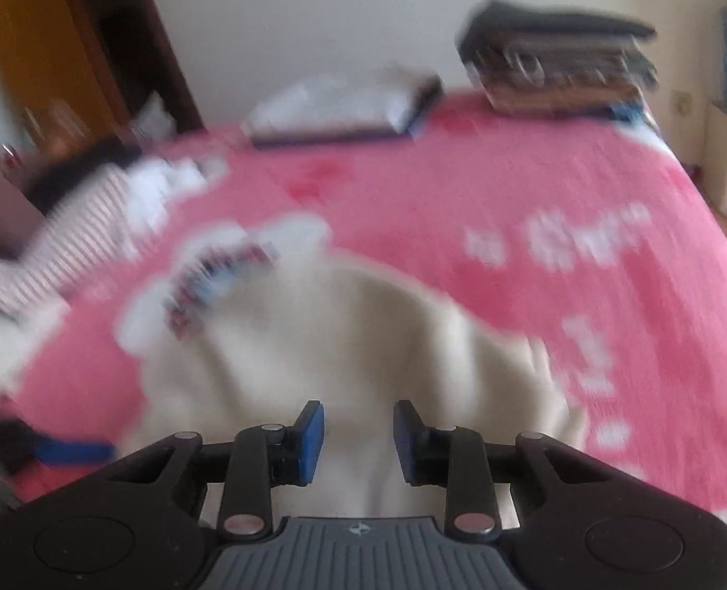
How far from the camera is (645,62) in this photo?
1.139 ft

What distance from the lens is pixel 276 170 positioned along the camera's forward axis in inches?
22.58

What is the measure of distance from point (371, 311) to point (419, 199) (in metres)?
0.240

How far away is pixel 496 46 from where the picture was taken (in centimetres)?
41.8

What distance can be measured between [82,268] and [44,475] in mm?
303

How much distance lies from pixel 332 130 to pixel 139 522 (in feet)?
1.933

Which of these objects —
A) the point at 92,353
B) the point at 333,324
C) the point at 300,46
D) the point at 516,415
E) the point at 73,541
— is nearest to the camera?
the point at 73,541

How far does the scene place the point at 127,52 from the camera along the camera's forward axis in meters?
1.750

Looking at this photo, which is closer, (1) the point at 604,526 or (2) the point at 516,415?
(1) the point at 604,526

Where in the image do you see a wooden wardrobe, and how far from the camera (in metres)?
(72, 49), 1.514 metres

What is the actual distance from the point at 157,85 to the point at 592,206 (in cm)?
243.9

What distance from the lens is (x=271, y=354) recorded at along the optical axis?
0.681ft

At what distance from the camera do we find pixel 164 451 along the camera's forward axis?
3.00 inches

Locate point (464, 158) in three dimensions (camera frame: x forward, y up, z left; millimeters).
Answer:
(463, 171, -126)

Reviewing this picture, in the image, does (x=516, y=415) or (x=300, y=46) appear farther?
(x=300, y=46)

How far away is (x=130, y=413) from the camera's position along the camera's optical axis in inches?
10.63

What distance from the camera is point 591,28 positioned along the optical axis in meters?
0.391

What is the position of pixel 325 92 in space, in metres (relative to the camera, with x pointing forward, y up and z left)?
(0.668, 0.380, 0.069)
